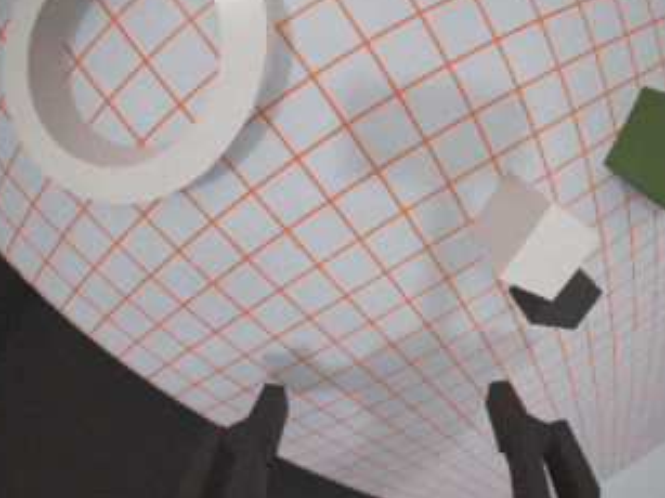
what correction lines the end effector up with the block at [564, 306]? horizontal and vertical
Reply in plain English. Answer: 92 mm right and 24 mm up should do it.
what correction lines the end effector up with the roll of tape at [42, 61]? horizontal and vertical
Reply in plain English. Answer: 123 mm left and 150 mm up should do it.
what correction lines the end effector up with the cube at [529, 237]? horizontal and vertical
Reply in plain English. Answer: 54 mm right and 71 mm up should do it.
what correction lines the end effector up with the surface at [403, 475]? horizontal and vertical
Reply in plain English. Answer: 17 mm right and 202 mm down should do it.
what correction lines the end effector up with the surface at [393, 455]? horizontal and vertical
Reply in plain English. Answer: 6 mm right and 152 mm down should do it.
